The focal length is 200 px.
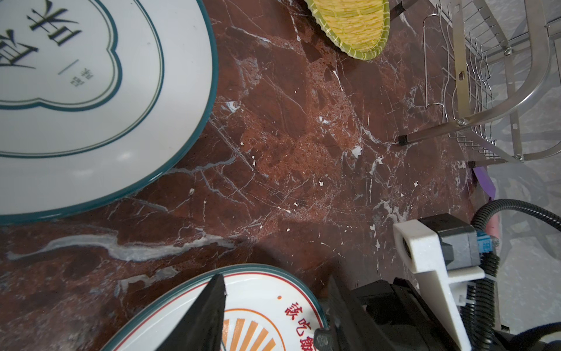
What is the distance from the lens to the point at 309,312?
0.598ft

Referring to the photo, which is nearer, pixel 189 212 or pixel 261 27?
pixel 189 212

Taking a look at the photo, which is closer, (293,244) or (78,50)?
(78,50)

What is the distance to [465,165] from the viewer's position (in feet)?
1.539

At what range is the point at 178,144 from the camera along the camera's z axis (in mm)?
135

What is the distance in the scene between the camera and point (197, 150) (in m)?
0.162

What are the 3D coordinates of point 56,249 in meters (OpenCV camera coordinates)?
(-0.133, 0.041, 0.117)

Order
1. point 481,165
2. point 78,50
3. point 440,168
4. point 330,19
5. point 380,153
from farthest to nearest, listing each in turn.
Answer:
point 481,165 → point 440,168 → point 380,153 → point 330,19 → point 78,50

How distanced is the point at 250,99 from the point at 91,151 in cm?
12.4

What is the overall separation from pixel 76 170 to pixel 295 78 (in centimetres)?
20.0

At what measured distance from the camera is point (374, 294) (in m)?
0.192

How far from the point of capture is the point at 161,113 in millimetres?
141

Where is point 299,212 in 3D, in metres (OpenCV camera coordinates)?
(0.022, 0.037, 0.210)

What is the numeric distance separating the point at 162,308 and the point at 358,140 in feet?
0.865

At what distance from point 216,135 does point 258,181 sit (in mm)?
54

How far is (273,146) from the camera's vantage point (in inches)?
7.84

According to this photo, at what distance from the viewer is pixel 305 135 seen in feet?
0.730
